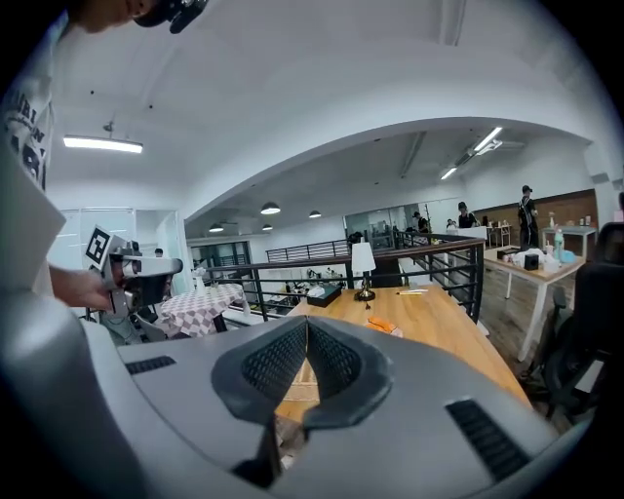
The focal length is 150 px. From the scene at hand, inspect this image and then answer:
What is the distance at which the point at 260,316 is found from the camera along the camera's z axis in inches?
84.99

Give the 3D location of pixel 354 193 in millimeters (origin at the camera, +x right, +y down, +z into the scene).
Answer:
(1925, -2213, 5903)

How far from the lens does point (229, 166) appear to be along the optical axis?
2005 mm

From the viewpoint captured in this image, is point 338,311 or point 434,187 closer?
point 338,311

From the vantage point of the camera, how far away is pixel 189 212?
2667 mm

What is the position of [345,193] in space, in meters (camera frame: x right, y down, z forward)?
(1.578, -2.247, 6.042)

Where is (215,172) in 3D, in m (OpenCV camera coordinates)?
(-1.629, -1.294, 2.183)

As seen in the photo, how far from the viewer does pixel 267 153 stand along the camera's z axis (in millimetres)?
1662

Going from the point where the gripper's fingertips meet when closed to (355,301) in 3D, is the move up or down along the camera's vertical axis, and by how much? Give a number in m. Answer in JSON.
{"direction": "down", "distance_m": 0.326}

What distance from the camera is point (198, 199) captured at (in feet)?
8.138

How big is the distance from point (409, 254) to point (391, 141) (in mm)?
3771

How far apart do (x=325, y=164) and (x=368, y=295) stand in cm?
440.5

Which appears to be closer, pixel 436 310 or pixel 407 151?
pixel 436 310

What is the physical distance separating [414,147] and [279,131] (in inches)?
151.22

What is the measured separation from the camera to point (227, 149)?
2.030m

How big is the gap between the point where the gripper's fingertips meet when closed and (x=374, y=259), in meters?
1.349

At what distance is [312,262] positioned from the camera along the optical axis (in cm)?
158.4

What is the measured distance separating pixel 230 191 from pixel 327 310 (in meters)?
2.183

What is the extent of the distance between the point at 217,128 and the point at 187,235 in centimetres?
469.6

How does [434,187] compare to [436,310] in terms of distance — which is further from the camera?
[434,187]

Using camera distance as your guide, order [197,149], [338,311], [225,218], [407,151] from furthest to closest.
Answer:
[225,218] → [407,151] → [197,149] → [338,311]

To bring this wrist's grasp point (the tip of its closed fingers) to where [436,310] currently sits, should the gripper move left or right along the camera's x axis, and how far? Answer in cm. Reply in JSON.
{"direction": "right", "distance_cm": 68.1}

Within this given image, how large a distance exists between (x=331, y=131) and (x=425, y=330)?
5.865 feet

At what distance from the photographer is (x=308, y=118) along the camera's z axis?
140.3 centimetres

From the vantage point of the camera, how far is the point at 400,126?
1.042m

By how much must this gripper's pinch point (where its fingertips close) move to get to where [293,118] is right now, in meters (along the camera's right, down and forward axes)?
(-0.177, -1.625, 1.377)

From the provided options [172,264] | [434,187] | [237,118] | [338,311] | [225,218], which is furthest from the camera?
[225,218]
